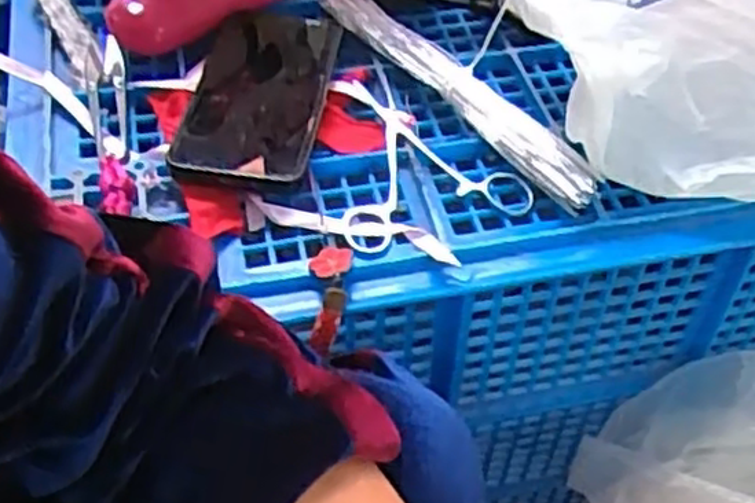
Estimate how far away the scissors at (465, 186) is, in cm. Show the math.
Opposite edges: (331, 86), (530, 211)
True span across the line of sight ≈ 14.2 cm
Apparent span = √((530 − 331)² + (211 − 86)²) = 235 px
Focal length ≈ 890 px
Distance = focal length × true span / apparent span = 890 × 14.2 / 235 = 53.8 cm
